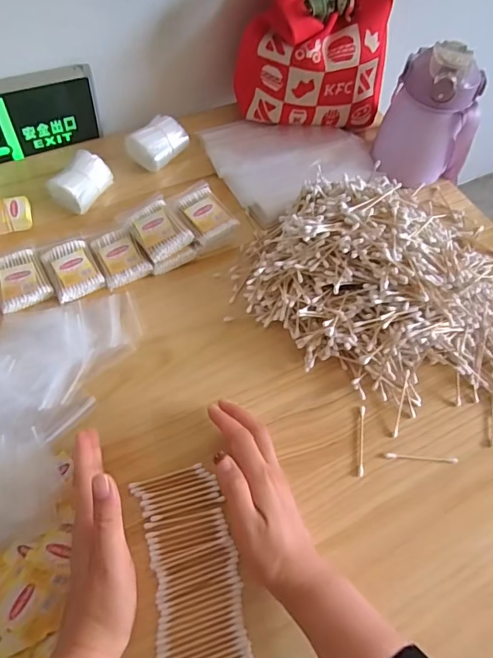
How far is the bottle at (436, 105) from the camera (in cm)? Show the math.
Endpoints: (463, 43), (405, 187)
True size ≈ 21.0 cm
Size in the image = √((463 - 405)² + (187 - 43)²) = 155 px
Focal length ≈ 460 px
Depth = focal length · true size / size in the image = 460 · 21.0 / 155 = 62.3 cm
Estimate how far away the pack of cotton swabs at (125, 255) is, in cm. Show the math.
Endpoints: (111, 230), (133, 282)
True size ≈ 6.8 cm
Size in the image = √((133 - 111)² + (282 - 230)²) = 56 px
Depth = focal length · true size / size in the image = 460 · 6.8 / 56 = 55.9 cm
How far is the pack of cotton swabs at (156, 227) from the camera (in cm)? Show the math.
Endpoints: (143, 205), (177, 254)
True size ≈ 7.3 cm
Size in the image = √((177 - 143)² + (254 - 205)²) = 60 px
Depth = focal length · true size / size in the image = 460 · 7.3 / 60 = 56.0 cm
